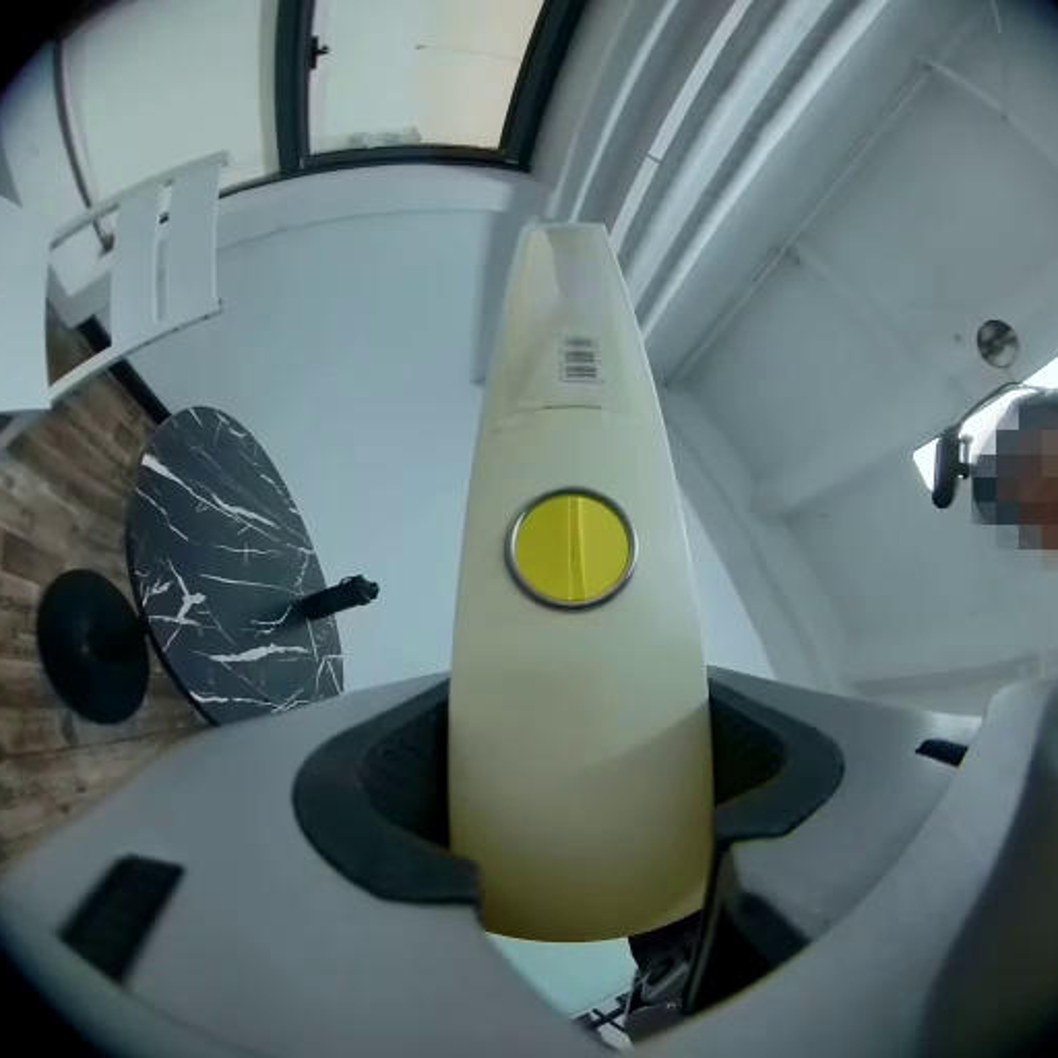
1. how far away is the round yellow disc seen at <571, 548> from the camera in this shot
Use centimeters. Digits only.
10.2
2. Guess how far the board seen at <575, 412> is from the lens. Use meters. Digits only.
0.118
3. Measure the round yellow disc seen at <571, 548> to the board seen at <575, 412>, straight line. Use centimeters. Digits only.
5.5
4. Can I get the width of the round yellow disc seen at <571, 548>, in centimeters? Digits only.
4.3
